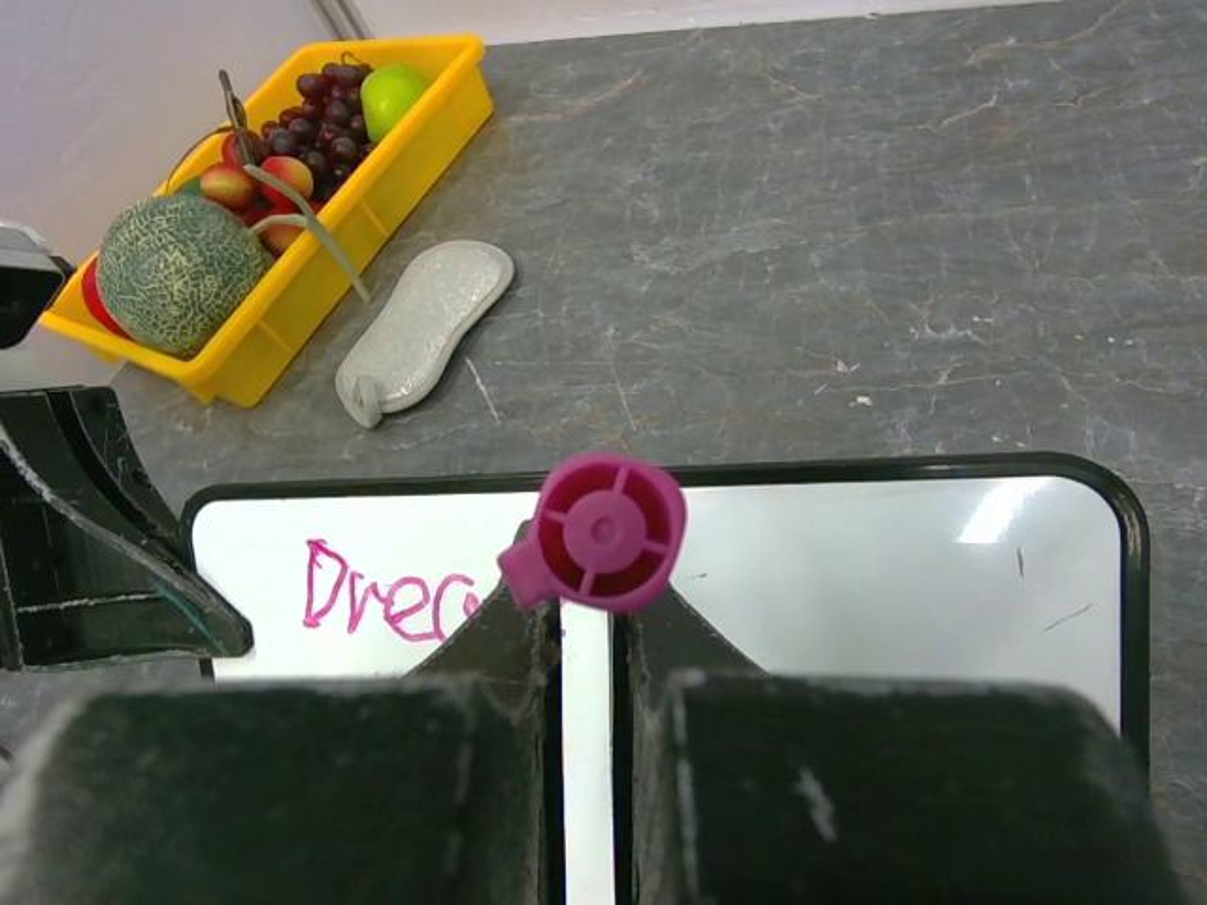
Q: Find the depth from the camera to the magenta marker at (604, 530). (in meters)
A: About 0.082 meters.
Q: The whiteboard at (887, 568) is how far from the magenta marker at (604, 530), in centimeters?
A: About 13.1 centimeters.
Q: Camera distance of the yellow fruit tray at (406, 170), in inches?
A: About 23.2 inches.
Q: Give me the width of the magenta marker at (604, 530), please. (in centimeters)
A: About 1.7 centimeters.
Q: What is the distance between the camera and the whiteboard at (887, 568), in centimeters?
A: About 18.9 centimeters.
